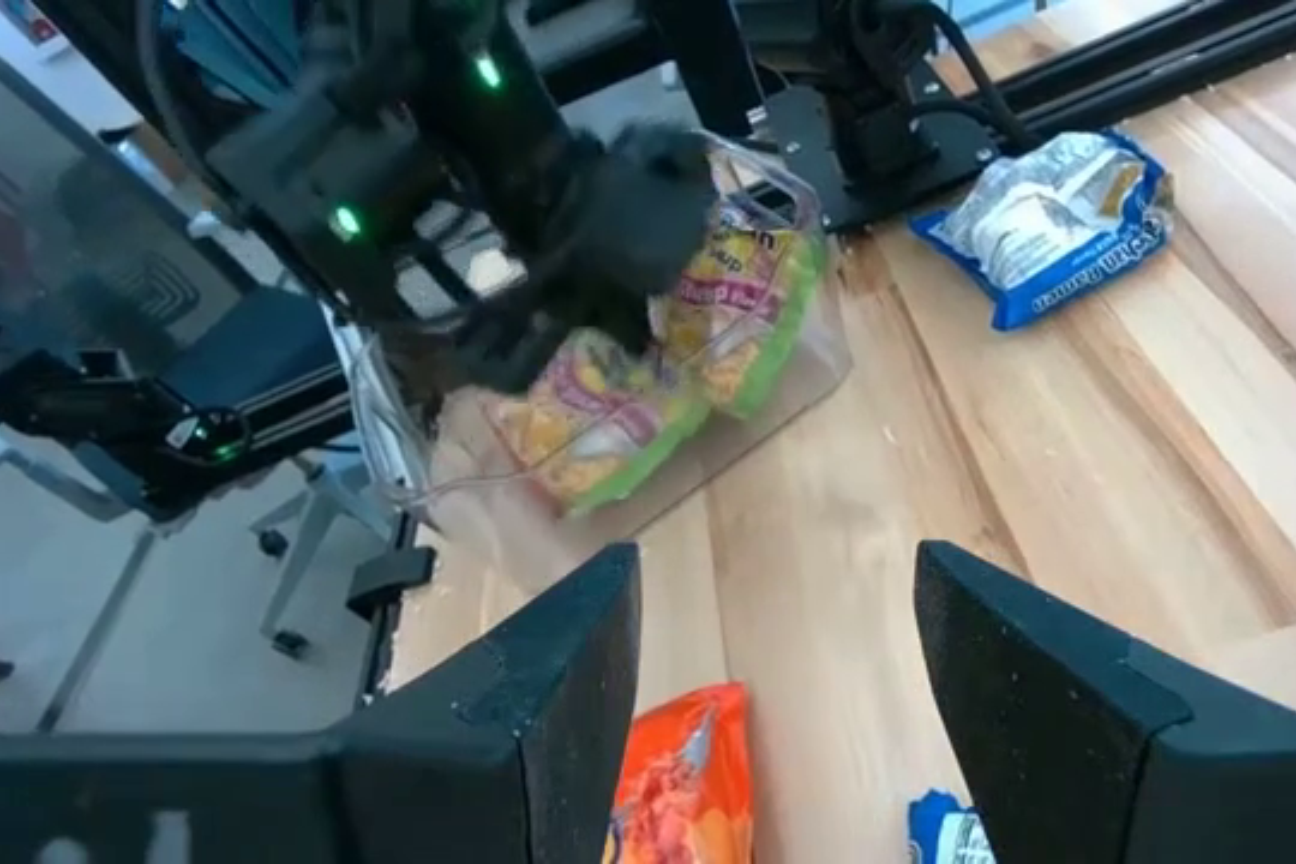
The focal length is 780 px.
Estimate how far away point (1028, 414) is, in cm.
37.7
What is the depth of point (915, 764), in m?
0.30
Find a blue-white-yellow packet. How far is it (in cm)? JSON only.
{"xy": [1052, 229], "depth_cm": 40.4}
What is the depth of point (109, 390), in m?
0.57
